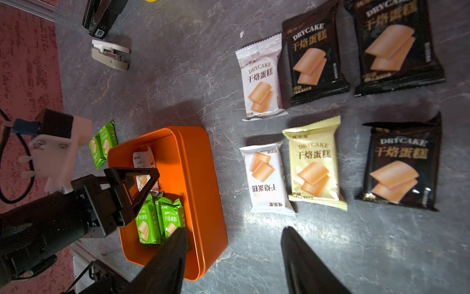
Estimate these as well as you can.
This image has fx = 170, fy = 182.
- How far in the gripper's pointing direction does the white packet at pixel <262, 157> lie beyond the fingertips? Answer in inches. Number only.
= 4.2
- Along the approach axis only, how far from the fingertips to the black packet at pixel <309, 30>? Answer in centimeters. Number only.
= 12.8
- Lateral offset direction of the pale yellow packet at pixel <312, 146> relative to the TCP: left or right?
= right
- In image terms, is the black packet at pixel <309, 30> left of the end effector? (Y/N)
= N
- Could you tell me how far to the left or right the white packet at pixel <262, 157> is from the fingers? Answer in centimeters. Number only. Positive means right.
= 3.4
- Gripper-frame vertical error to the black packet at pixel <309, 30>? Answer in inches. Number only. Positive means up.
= 4.3
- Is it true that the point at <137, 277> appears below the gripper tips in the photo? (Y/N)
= Y
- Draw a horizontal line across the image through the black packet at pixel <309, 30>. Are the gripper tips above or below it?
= below
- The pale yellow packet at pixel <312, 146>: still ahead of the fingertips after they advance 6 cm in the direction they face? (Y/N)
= Y
